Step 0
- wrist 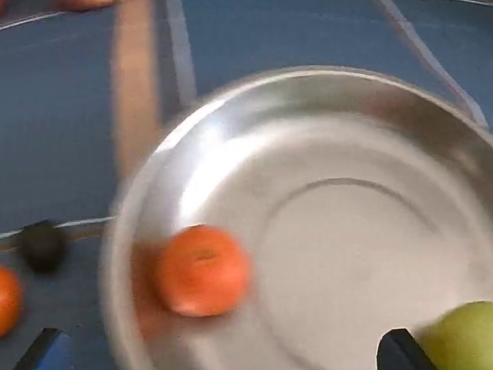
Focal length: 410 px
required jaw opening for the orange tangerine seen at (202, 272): 4.5 centimetres
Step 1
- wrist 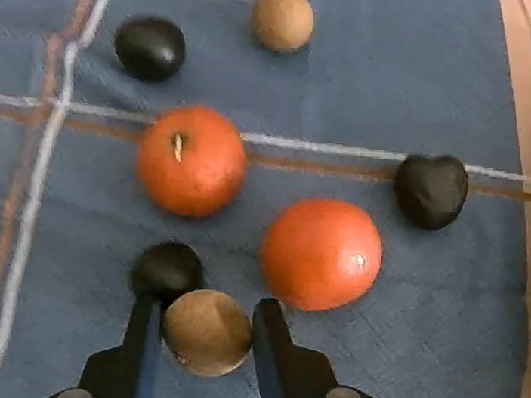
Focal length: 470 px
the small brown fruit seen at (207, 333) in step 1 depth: 12.5 centimetres
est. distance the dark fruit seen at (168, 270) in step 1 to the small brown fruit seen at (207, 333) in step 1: 2.9 centimetres
